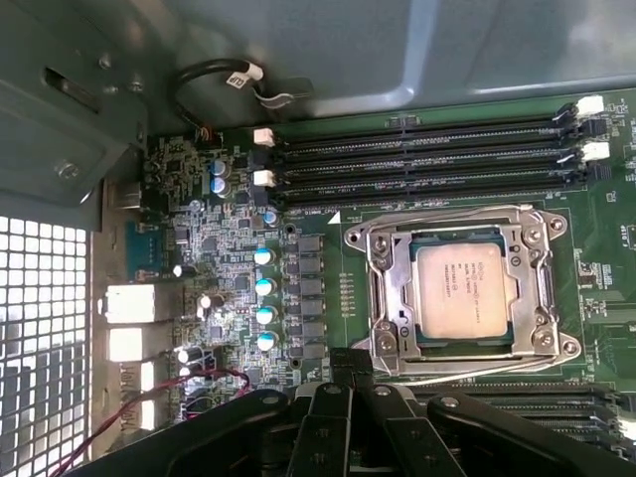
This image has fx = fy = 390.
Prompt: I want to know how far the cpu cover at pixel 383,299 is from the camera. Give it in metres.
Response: It's 0.184 metres away.

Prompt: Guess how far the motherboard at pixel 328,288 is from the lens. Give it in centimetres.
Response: About 19.3 centimetres from the camera.

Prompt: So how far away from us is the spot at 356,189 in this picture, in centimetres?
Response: Close to 19.5 centimetres.

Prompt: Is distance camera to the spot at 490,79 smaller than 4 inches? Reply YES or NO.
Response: NO

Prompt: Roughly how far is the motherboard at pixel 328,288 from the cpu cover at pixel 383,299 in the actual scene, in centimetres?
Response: Best guess: 2.7 centimetres.

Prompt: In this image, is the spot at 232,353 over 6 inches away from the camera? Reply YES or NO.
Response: YES

